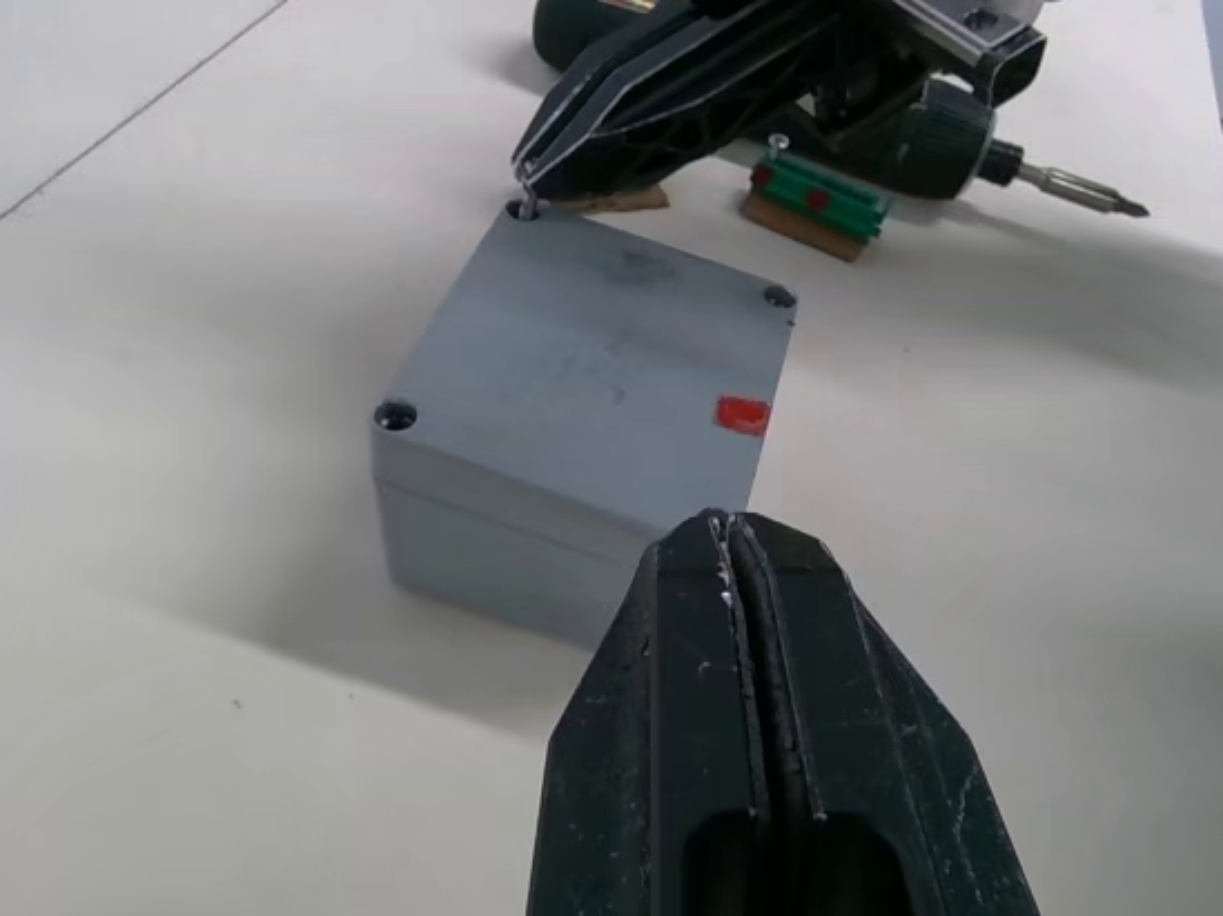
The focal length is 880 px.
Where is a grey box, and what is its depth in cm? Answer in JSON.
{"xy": [553, 431], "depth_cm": 16.1}
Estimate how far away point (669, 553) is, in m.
0.082
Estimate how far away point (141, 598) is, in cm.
18.7
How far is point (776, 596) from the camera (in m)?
0.074
